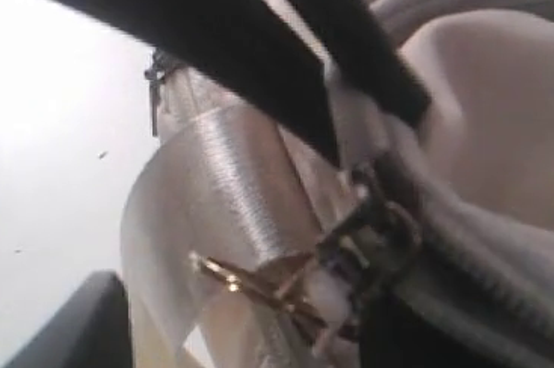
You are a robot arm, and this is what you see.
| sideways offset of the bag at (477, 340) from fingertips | 3 centimetres to the right. |
